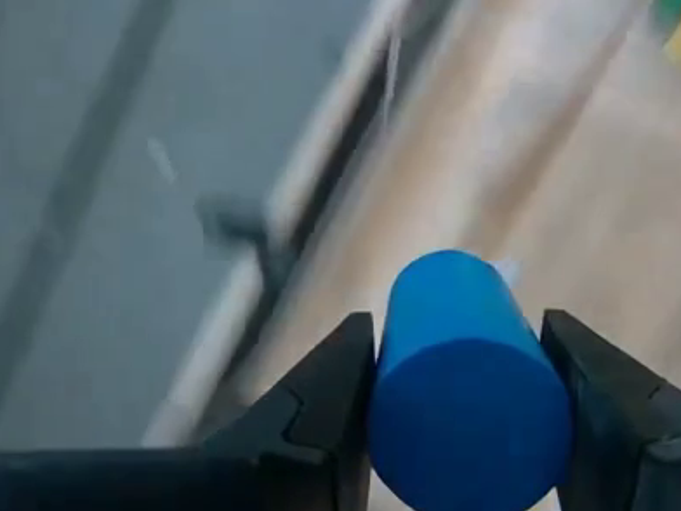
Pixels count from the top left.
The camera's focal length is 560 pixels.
In this photo, of the blue round block at <469, 388> and the surface at <615, 238>, the one closer to the camera is the blue round block at <469, 388>.
Comparing the surface at <624, 510> and the surface at <574, 80>, the smaller distance from the camera belongs to the surface at <624, 510>.
Between the surface at <414, 218> and the surface at <449, 365>, the greater distance from the camera belongs to the surface at <414, 218>.
By my estimate, the surface at <351, 86> is 12.7 inches from the camera.
The surface at <323, 320> lies at roughly 13.4 inches from the camera.
